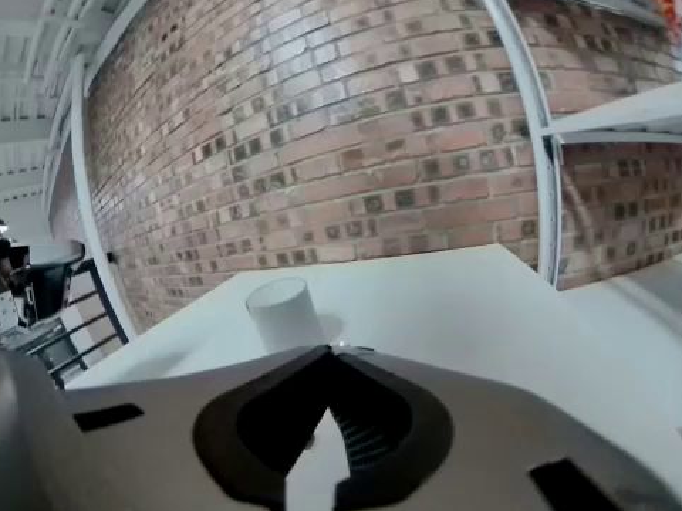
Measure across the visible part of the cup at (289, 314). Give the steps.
Actual size ≈ 7.7 cm
Opposite edges: (255, 326), (313, 306)
Apparent size = √((313 - 255)² + (326 - 306)²) = 61 px
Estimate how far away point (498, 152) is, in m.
0.41
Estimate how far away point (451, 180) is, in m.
0.47
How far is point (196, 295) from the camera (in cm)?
90.4
